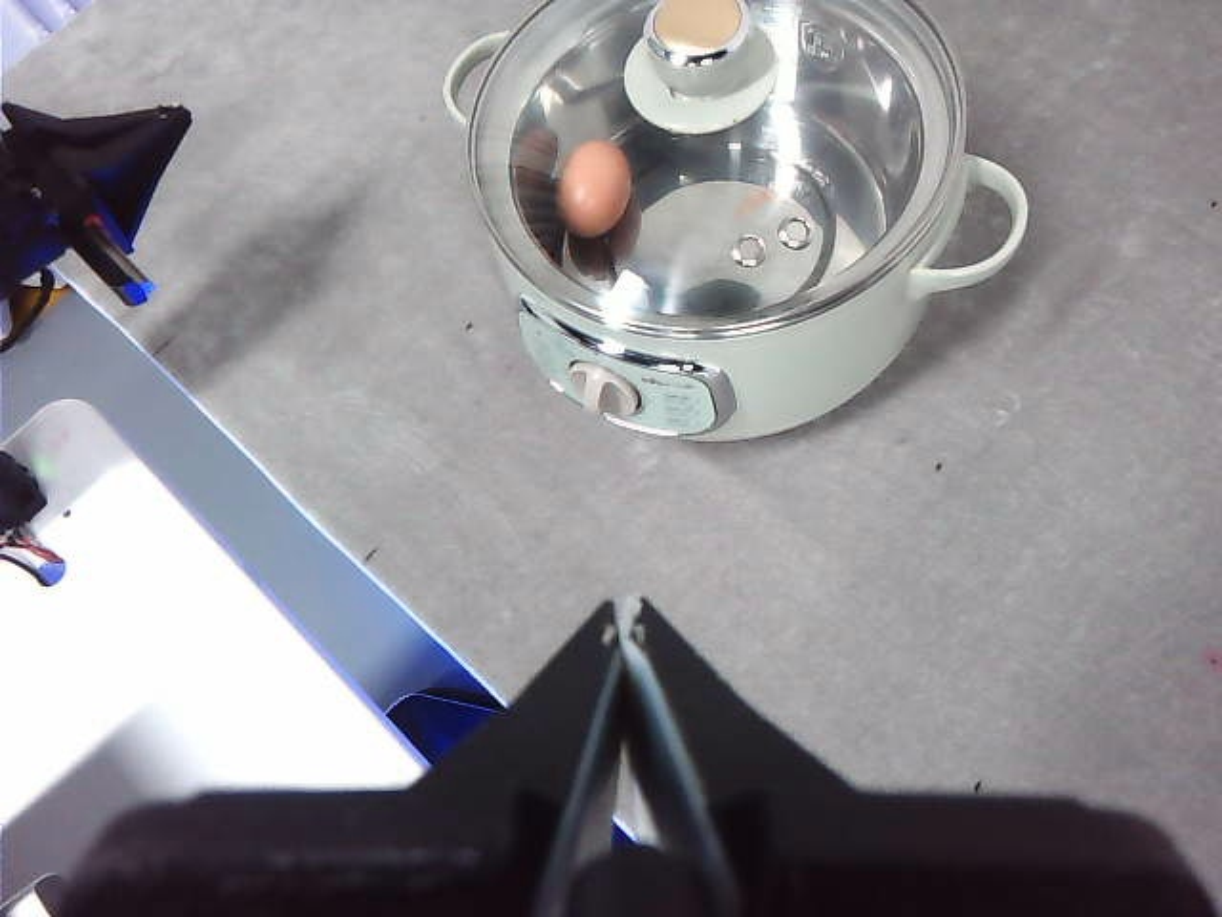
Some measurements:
<question>Point to a pot, then give the depth in inches.</question>
<answer>(764,373), 15.9 inches</answer>
<question>Can you see an egg? (yes/no)</question>
<answer>yes</answer>
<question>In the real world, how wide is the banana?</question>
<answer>No banana in view, so I can't say.</answer>
<question>Compute the depth of the counter at pixel (993,575) in camera coordinates.</question>
<answer>The counter at pixel (993,575) sits about 17.8 inches away.</answer>
